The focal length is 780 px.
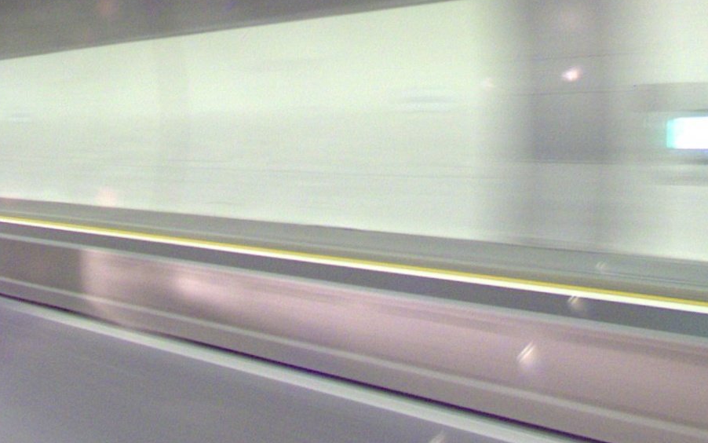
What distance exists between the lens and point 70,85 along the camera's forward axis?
49.1 ft

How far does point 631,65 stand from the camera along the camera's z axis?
29.3 feet

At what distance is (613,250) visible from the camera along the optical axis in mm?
8850

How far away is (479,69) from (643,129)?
206cm

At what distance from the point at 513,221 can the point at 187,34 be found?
20.6 feet

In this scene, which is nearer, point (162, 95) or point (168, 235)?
point (168, 235)

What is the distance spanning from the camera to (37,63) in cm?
1541

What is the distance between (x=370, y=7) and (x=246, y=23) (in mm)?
2332

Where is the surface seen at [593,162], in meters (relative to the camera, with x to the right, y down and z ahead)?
(2.70, -0.67, 9.26)

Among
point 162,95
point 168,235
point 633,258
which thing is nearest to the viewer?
point 633,258

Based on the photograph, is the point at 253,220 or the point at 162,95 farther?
the point at 162,95

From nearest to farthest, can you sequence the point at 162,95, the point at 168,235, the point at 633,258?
the point at 633,258 < the point at 168,235 < the point at 162,95

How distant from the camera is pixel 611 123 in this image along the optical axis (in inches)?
360

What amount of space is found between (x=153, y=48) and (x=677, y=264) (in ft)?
29.5

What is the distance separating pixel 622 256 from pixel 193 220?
631cm

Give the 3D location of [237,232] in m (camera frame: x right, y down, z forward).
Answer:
(-1.64, 0.15, 10.91)

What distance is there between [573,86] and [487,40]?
1.18 metres

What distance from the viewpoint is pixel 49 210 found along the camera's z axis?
45.2 feet

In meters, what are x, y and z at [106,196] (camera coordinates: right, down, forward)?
(-4.62, -0.42, 14.28)

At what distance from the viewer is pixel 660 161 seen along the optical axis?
8865 millimetres

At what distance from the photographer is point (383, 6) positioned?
34.3 feet

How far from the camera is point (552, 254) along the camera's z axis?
29.1 feet
